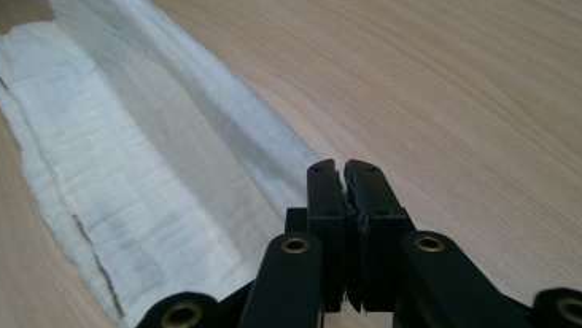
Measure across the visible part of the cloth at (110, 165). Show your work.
Real span ≈ 12.6 cm
Endpoints: (49, 225), (218, 60)
Apparent span = √((218 - 49)² + (225 - 60)²) = 236 px
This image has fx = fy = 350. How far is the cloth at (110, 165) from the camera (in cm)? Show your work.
Depth = focal length × real span / apparent span = 350 × 12.6 / 236 = 18.7 cm
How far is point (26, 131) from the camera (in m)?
0.20
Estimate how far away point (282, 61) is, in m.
0.23
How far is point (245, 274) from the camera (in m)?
0.15
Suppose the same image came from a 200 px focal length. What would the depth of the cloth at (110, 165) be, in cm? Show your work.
Depth = focal length × real span / apparent span = 200 × 12.6 / 236 = 10.7 cm
